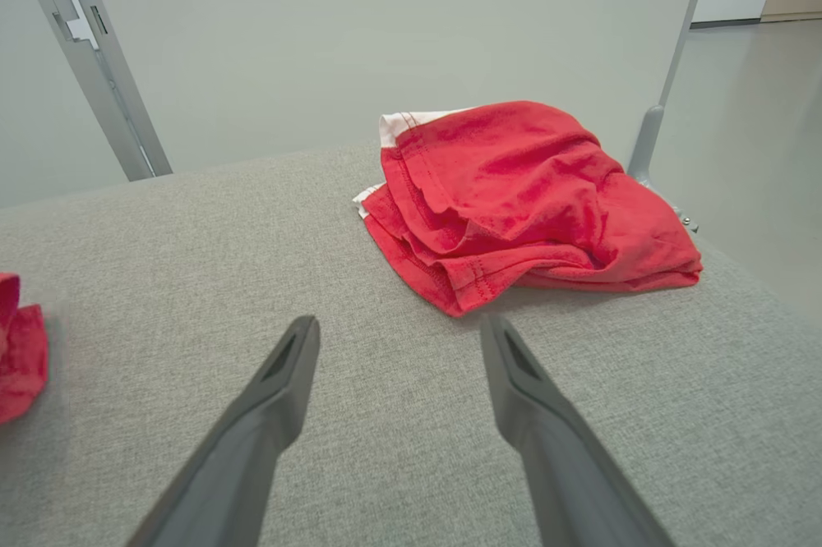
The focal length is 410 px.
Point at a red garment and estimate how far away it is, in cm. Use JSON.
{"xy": [506, 208], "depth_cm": 21.3}
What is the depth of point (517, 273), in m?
0.194
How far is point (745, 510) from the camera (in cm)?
14.8
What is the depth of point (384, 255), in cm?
25.8
